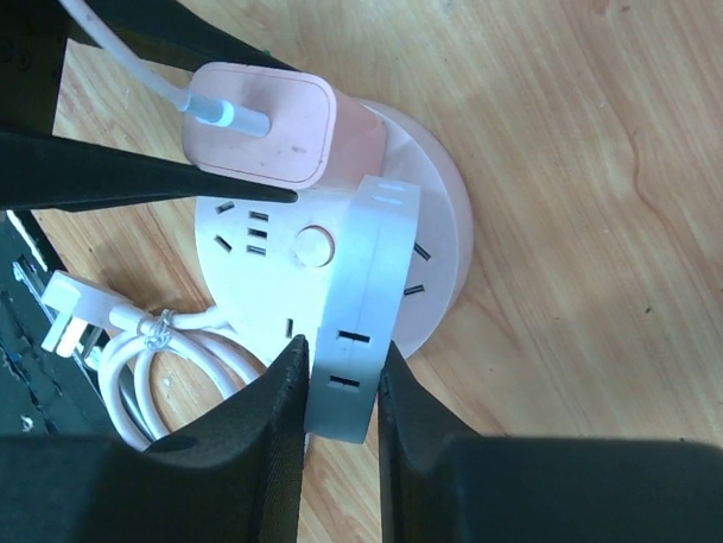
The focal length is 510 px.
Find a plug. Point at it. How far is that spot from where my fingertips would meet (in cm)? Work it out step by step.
Where the fingertips would meet: at (344, 349), depth ≈ 14.9 cm
Plug: at (84, 302), depth ≈ 22.3 cm
Forward = object depth − fingertip depth = 22.3 − 14.9 = 7.4 cm
Right of the fingertips ≈ -11.7 cm
Down from the fingertips ≈ -1.1 cm
Straight-line distance = √(forward² + right² + down²) = √(7.4² + (-11.7)² + (-1.1)²) = 13.9 cm
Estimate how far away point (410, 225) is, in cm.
11.3
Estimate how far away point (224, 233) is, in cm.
18.7
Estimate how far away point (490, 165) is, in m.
0.18
